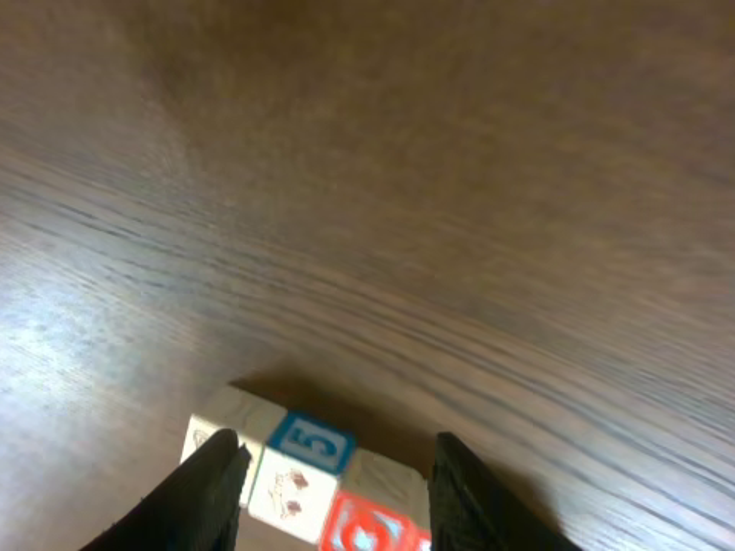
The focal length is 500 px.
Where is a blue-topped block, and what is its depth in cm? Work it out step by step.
Pixel: (303, 438)
Endpoints: (278, 427), (349, 458)
Size in the image = sqrt((349 - 278)^2 + (458 - 427)^2) = 77 px
Real size: about 3.1 cm
Distance from the camera = focal length * real size / size in the image = 500 * 3.1 / 77 = 20.1 cm
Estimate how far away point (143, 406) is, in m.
0.231
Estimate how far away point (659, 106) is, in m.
0.157
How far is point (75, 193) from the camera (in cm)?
21.8
